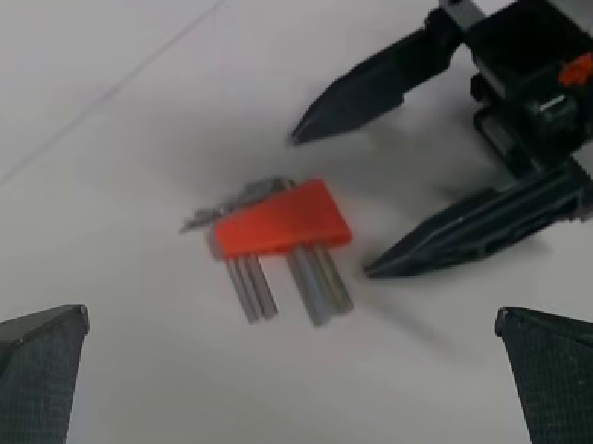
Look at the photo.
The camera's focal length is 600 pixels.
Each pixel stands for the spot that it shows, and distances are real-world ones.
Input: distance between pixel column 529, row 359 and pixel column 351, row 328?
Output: 115 mm
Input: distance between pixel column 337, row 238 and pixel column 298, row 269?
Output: 19 mm
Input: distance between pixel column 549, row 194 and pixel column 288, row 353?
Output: 98 mm
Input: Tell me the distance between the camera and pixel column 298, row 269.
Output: 220 mm
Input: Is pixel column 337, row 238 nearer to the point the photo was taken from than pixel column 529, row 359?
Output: no
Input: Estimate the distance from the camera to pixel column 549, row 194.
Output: 199 mm
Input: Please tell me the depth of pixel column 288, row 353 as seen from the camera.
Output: 199 mm
